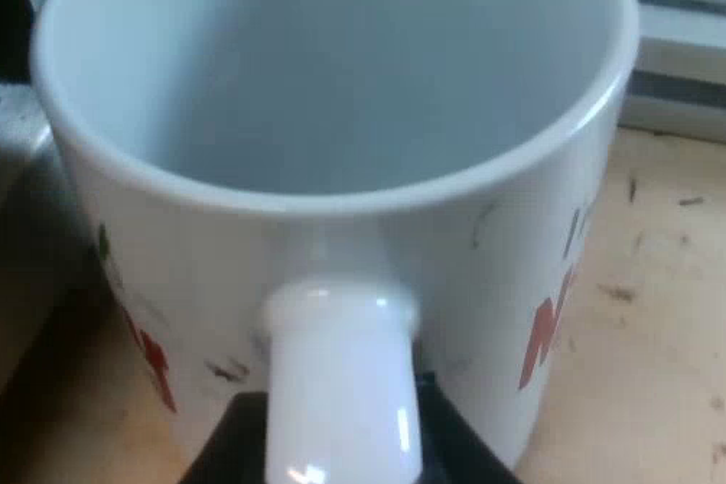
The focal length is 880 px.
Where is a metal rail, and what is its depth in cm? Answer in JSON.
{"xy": [697, 49], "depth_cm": 21.5}
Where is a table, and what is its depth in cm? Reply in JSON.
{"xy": [683, 324], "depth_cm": 20.4}
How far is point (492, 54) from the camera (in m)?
0.15
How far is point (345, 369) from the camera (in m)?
0.10
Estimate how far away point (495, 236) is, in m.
0.11
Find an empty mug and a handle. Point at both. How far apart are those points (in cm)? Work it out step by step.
Empty mug: pixel (337, 107), depth ≈ 17.5 cm
Handle: pixel (344, 367), depth ≈ 9.7 cm
Offset across the image ≈ 4.1 cm
Depth offset = 17.5 − 9.7 = 7.8 cm
Total distance = √(offset across the image² + depth offset²) = √(4.1² + 7.8²) = 8.8 cm
